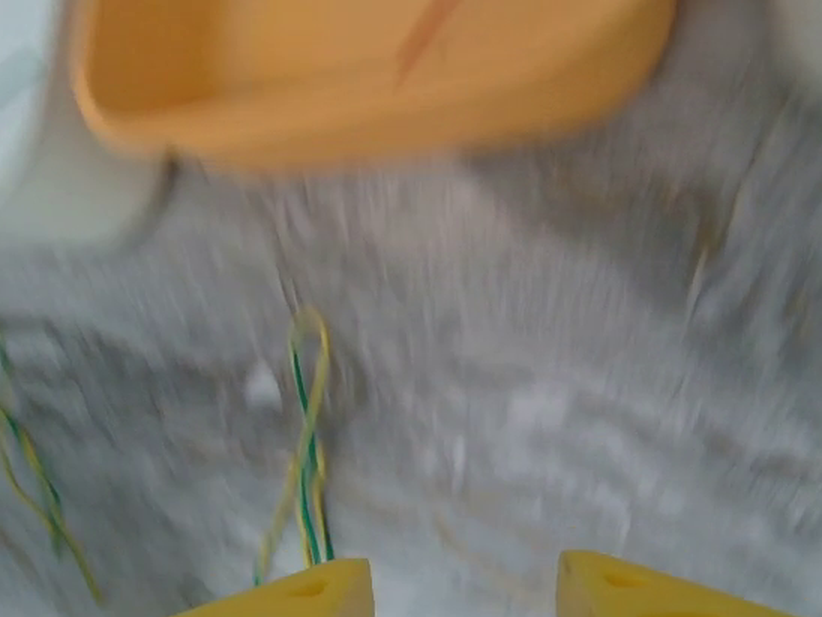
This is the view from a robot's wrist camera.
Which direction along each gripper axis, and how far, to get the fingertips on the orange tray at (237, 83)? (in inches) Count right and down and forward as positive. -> [-4.4, -2.9, 10.2]
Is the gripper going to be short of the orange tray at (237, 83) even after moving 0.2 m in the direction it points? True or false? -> true
